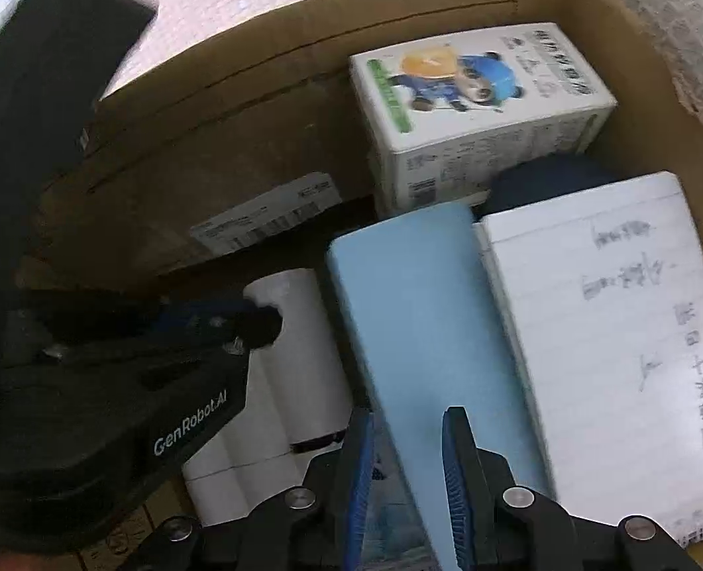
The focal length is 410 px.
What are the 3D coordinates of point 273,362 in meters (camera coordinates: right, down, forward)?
(-0.037, 0.036, 0.190)

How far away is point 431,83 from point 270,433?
0.17 meters

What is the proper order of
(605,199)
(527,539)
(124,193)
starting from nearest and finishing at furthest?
(527,539), (605,199), (124,193)

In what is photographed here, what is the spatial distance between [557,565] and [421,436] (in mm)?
79

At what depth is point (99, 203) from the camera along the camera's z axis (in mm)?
156

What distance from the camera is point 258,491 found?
0.18 m

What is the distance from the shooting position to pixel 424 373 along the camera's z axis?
0.420ft

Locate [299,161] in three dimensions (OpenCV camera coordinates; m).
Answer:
(-0.025, -0.056, 0.179)

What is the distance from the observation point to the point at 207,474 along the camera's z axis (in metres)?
0.19

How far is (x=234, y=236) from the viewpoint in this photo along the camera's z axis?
21.9cm

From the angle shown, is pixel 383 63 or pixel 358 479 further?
pixel 383 63

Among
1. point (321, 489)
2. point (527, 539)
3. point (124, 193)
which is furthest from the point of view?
point (124, 193)

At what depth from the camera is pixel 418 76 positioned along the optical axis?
0.396 ft

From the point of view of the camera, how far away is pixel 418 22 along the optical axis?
0.397 feet

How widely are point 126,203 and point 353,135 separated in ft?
0.35

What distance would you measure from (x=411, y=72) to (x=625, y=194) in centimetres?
8.2

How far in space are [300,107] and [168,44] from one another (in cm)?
22.7

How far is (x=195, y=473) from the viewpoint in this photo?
0.617ft

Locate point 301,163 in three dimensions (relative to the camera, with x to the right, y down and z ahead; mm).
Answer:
(-24, -55, 181)

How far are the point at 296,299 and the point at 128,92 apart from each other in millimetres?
120

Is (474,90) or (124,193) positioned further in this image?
(124,193)

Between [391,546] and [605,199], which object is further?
[391,546]

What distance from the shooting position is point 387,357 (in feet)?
0.43
